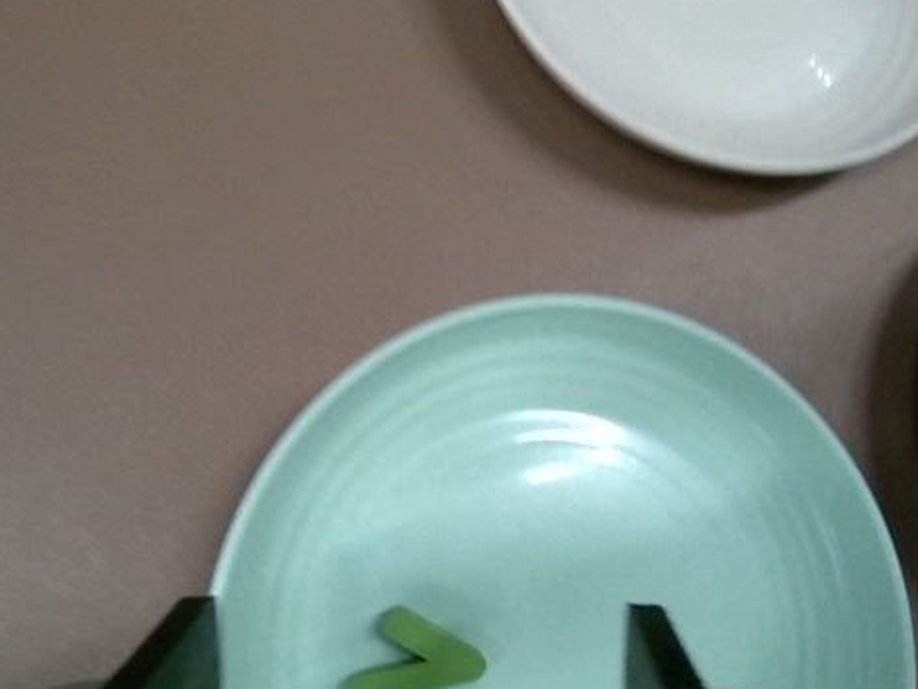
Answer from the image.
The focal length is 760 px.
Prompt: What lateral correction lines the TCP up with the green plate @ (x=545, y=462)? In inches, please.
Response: right 1.3 inches

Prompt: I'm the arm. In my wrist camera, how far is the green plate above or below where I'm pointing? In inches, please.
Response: up 1.0 inches

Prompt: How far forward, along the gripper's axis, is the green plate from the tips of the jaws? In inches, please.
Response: 2.7 inches

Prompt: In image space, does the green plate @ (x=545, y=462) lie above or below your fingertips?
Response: above

